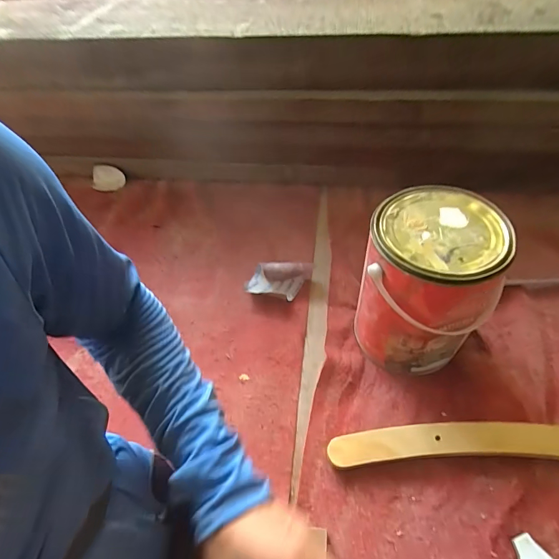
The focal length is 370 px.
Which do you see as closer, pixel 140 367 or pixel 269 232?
pixel 140 367

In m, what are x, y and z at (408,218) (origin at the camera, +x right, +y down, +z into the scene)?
(0.174, -0.082, 0.495)

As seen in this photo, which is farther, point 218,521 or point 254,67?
point 254,67

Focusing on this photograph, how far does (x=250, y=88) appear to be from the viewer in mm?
800

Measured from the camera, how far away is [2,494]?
0.179 metres

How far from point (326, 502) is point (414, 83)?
2.585ft

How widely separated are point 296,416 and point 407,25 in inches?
30.77

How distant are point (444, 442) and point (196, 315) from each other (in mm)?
465

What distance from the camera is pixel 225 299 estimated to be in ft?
2.364

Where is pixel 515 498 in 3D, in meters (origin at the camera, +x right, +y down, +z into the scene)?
(0.311, 0.289, 0.485)

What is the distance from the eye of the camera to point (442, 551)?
45.8cm

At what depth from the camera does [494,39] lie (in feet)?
2.160

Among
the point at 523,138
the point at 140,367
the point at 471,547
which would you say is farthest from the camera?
the point at 523,138

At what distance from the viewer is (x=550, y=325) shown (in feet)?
2.150

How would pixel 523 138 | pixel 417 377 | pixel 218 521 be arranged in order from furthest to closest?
pixel 523 138 > pixel 417 377 > pixel 218 521

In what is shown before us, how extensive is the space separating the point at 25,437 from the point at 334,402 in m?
0.459

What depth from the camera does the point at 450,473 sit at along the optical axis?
0.509 metres

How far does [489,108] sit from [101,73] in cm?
76.8

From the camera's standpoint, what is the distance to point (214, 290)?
2.417 ft

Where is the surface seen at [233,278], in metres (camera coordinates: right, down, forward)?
(-0.093, -0.002, 0.742)

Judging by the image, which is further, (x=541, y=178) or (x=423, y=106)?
(x=541, y=178)

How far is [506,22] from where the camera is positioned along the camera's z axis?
694 millimetres

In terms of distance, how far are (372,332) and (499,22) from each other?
0.652 m
